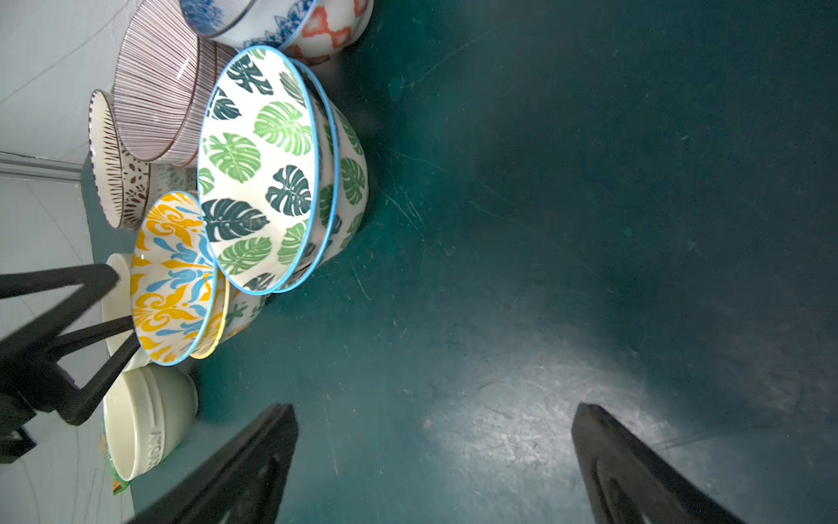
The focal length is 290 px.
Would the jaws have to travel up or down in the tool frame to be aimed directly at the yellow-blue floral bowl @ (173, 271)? down
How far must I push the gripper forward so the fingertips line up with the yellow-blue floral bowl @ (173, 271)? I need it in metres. about 0.168 metres
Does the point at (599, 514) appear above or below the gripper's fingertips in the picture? below
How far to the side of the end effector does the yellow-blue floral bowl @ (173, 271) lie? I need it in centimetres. 22.8 centimetres left
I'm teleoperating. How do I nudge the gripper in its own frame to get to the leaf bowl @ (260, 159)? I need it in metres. 0.120 metres left, 0.052 metres up, 0.159 metres forward
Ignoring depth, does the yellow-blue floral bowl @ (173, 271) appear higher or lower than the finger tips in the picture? higher
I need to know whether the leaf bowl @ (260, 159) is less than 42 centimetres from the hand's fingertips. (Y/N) Y
